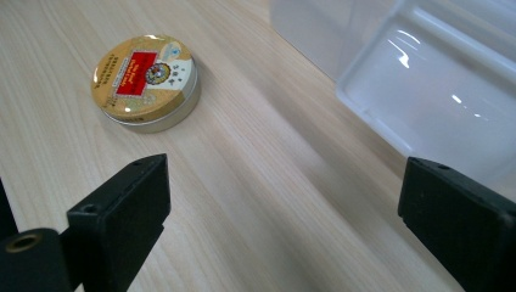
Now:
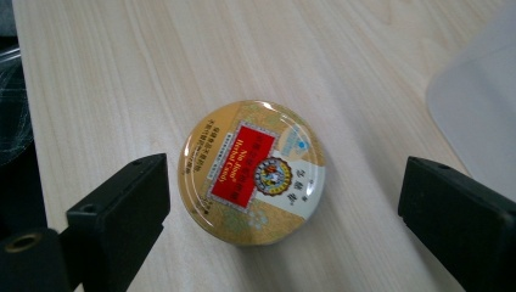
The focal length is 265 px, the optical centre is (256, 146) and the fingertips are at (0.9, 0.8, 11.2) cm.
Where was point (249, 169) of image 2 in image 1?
[141, 74]
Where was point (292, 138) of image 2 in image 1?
[168, 50]
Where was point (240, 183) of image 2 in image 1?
[135, 83]
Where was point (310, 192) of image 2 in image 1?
[183, 75]
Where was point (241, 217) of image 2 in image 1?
[138, 101]
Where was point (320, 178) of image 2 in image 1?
[188, 65]
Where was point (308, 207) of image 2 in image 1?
[182, 83]
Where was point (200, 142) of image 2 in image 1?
[105, 68]
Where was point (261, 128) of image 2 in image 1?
[147, 50]
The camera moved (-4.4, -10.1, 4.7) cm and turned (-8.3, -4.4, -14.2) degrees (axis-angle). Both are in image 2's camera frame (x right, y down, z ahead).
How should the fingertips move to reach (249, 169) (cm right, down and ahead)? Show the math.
Match in image 1: (141, 74)
Lens distortion: small
With the camera's turn undone = (141, 74) rotated by (8.3, 4.4, 14.2) degrees = (185, 9)
Parallax in y = 9 - 169 = -160 px
Pixels from centre = 9 - 146 = -137 px
Depth = (focal length * move down - pixels from centre * move ahead) / parallax = (265 * (-10.1) - (-137) * 4.7) / (-160) = (-2676.5 - (-643.9)) / (-160) = -2032.6 / (-160) = 12.7 cm
Right of the camera = (x - centre x) * depth / focal length = (249 - 256) * 12.7 / 265 = -0.3 cm
Down from the camera = (y - centre y) * depth / focal length = (169 - 146) * 12.7 / 265 = 1.1 cm
From the fingertips = (right, down, depth) - fingertips = (-0.3, 1.1, 12.7) - (0.9, 0.8, 11.2) = (-1.2, 0.3, 1.5) cm
Between the fingers? maybe
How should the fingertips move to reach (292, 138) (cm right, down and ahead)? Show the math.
Match in image 1: (168, 50)
Lens distortion: small
With the camera's turn undone = (168, 50) rotated by (8.3, 4.4, 14.2) degrees = (217, -11)
Parallax in y = -11 - 138 = -149 px
Pixels from centre = -11 - 146 = -157 px
Depth = (focal length * move down - pixels from centre * move ahead) / parallax = (265 * (-10.1) - (-157) * 4.7) / (-149) = (-2676.5 - (-737.9)) / (-149) = -1938.6 / (-149) = 13.0 cm
Right of the camera = (x - centre x) * depth / focal length = (292 - 256) * 13.0 / 265 = 1.8 cm
Down from the camera = (y - centre y) * depth / focal length = (138 - 146) * 13.0 / 265 = -0.4 cm
From the fingertips = (right, down, depth) - fingertips = (1.8, -0.4, 13.0) - (0.9, 0.8, 11.2) = (0.9, -1.2, 1.8) cm
Between the fingers? no
